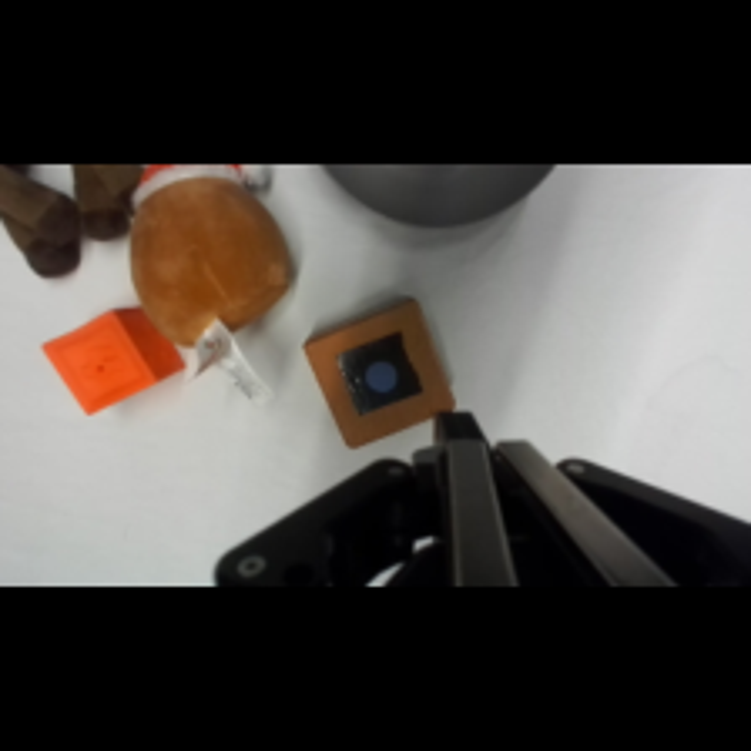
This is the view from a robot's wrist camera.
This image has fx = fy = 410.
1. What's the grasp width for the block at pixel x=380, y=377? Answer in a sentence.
From the image, the width of the block at pixel x=380, y=377 is estimated at 0.084 metres.
